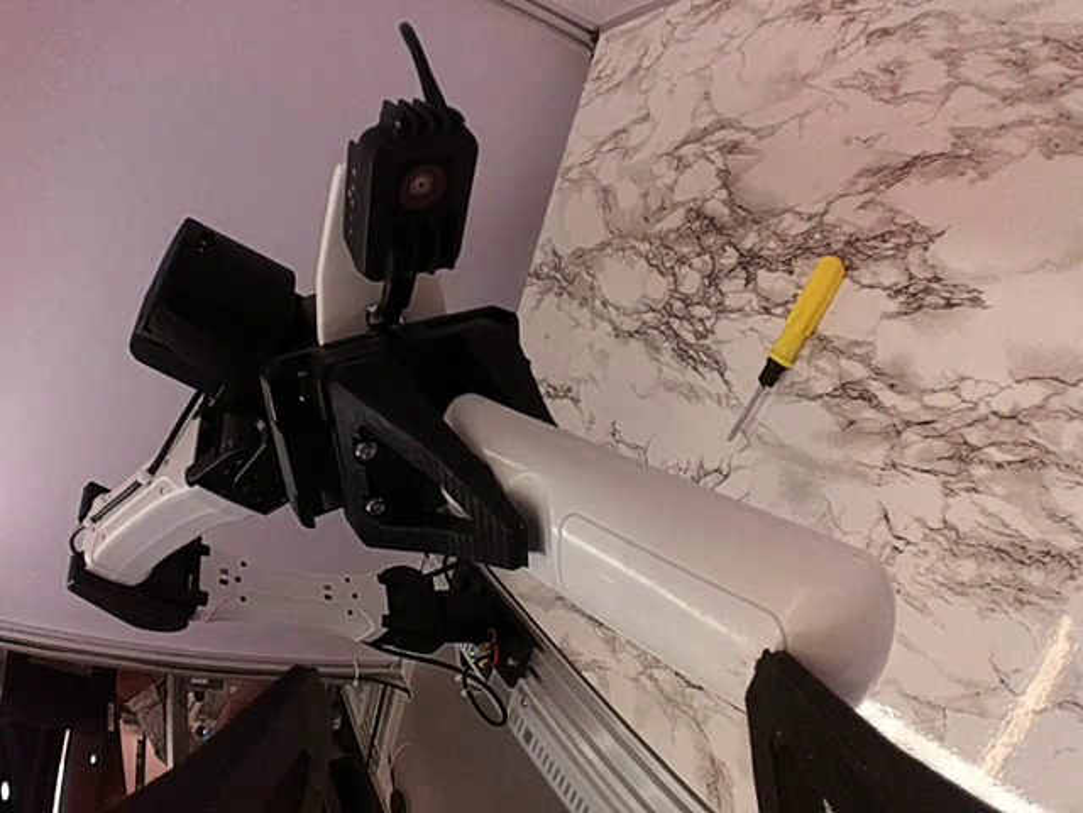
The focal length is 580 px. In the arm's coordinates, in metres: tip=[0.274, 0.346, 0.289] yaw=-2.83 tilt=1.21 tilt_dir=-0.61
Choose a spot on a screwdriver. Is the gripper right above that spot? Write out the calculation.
Screwdriver: at (818, 295)
Spot straight below the gripper: (687, 675)
Error right in the picture ~ -0.062 m (measured parallel to the ground, though from here the point appears right of the landing spot)
Error up in the picture ~ 0.206 m
Picture right, in the arm's axes = (cos(yaw), sin(yaw)) = (cos(-2.83), sin(-2.83)) = (-0.952, -0.307)
Picture up, in the arm's axes = (-sin(yaw), cos(yaw)) = (0.307, -0.952)
Move = error right * picture right + error up * picture up = -0.062 * (-0.952, -0.307) + 0.206 * (0.307, -0.952) = (0.122, -0.177) m
Goal = tip + move = (0.274, 0.346) + (0.122, -0.177) = (0.396, 0.169) m
Distance to move = sqrt(0.122**2 + (-0.177)**2) = 0.215 m
Lined up (within 0.02 m)? 0.215 >= 0.02, so no
